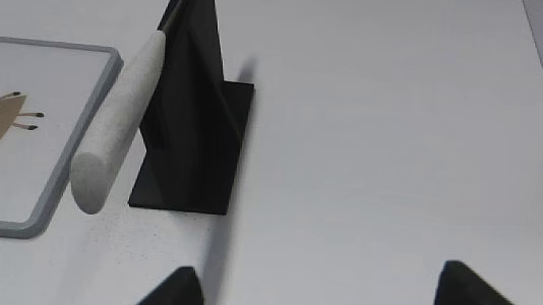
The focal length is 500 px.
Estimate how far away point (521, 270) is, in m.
0.39
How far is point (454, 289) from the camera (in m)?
0.11
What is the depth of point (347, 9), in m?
0.57
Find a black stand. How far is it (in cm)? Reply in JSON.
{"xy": [193, 127], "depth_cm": 38.1}
